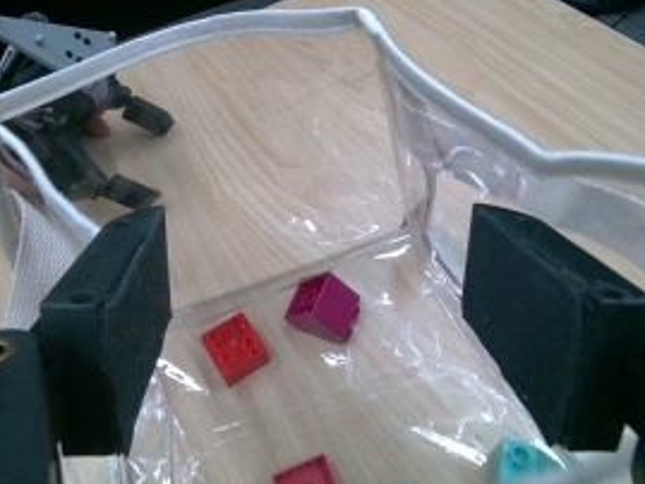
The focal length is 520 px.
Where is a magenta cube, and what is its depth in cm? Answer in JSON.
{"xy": [324, 307], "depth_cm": 31.7}
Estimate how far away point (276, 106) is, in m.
0.471
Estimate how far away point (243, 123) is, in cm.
46.2
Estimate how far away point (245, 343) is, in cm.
31.6
